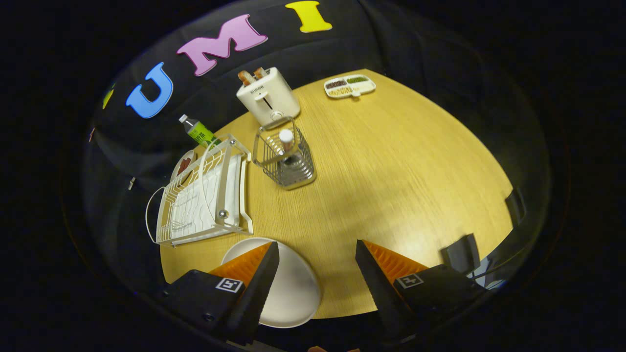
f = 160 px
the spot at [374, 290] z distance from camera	7.7 centimetres
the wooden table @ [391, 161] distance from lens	24.0 centimetres
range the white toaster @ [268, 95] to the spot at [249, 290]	40.0 centimetres
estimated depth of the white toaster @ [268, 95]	31.1 centimetres
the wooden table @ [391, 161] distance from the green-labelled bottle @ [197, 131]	53.8 centimetres
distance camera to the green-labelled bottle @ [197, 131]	37.7 centimetres
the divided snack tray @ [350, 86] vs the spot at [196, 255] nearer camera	the spot at [196, 255]
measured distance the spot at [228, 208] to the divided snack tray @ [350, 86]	48.8 centimetres
